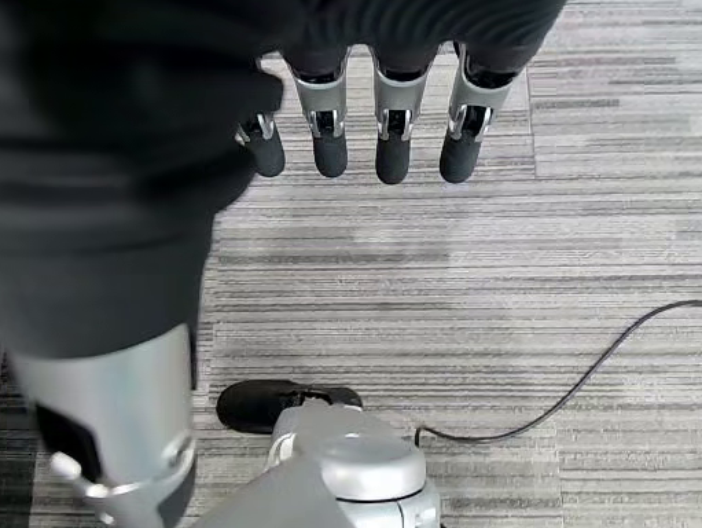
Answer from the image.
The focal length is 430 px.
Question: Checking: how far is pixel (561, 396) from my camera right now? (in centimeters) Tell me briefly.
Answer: From the viewpoint of this photo, pixel (561, 396) is 54.2 cm away.

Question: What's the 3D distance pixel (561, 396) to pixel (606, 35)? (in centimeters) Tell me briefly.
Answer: The Euclidean distance from pixel (561, 396) to pixel (606, 35) measures 52.9 cm.

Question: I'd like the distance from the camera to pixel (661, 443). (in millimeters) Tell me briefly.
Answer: Pixel (661, 443) lies at roughly 523 mm from the camera.

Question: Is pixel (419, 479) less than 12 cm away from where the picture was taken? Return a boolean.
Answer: False

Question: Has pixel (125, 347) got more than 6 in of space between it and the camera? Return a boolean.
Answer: False

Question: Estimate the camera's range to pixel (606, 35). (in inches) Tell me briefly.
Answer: The distance from the camera to pixel (606, 35) is 25.3 in.

